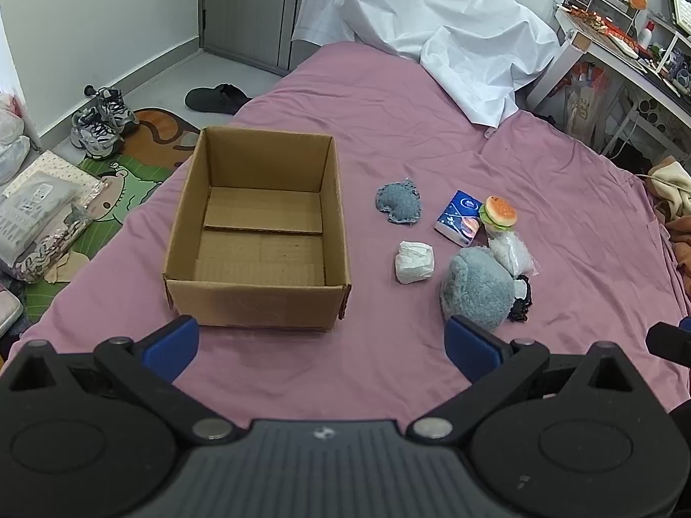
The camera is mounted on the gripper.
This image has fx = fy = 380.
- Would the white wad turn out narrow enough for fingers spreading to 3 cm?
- No
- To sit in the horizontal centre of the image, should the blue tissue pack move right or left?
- Left
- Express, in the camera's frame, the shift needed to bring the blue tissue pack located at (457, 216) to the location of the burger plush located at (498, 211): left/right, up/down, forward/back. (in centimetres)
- Right 4.9 cm; up 0.6 cm; back 2.3 cm
